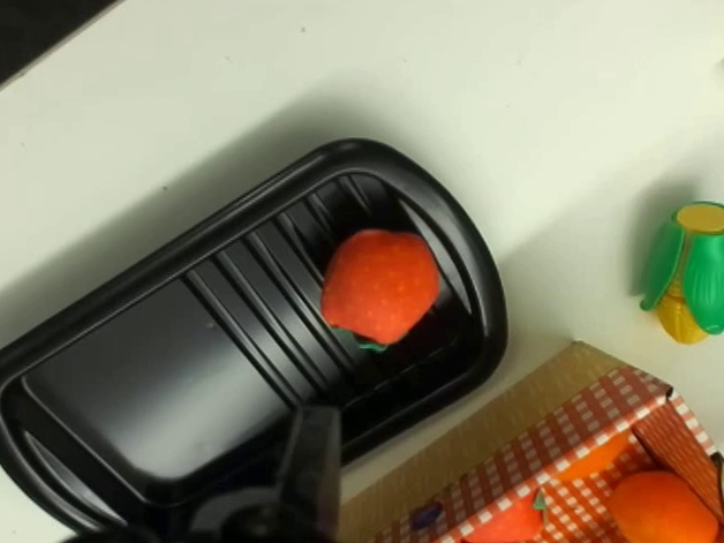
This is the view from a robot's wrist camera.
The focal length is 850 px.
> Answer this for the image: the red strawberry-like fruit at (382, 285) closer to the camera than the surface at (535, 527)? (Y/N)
Y
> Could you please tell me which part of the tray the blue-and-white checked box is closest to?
The checks are red and white.
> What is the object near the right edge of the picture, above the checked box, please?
It is a toy ear of corn with a green husk.
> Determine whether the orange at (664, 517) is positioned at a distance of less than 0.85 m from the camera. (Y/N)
Y
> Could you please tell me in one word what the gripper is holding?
Nothing
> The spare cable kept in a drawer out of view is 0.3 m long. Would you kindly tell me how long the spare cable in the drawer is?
The spare cable is 0.3 m long.
